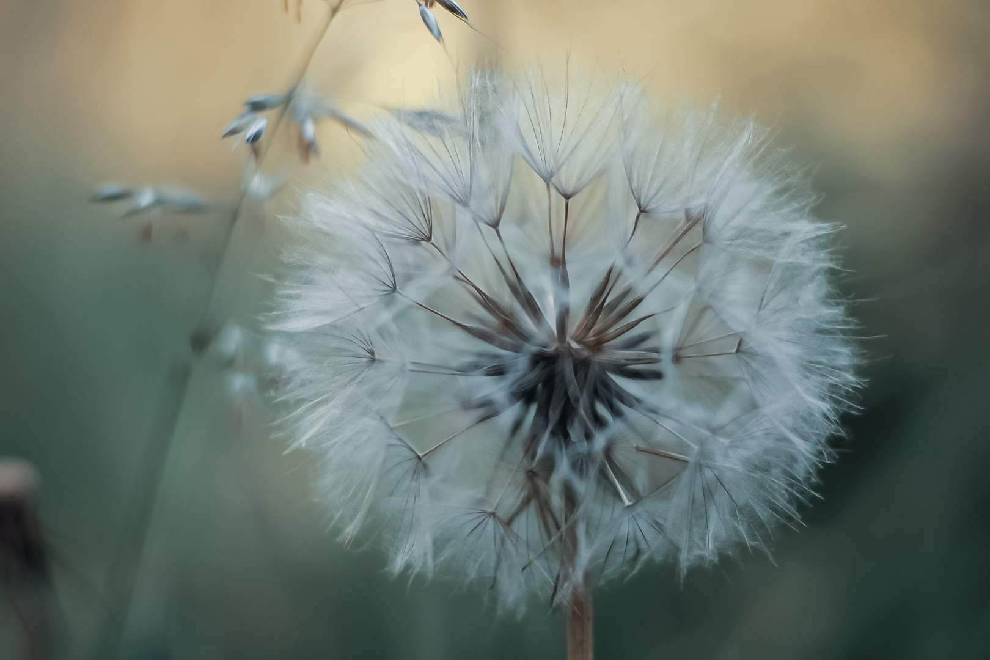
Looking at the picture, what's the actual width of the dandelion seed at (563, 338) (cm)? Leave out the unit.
6.0
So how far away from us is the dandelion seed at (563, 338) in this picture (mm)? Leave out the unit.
73
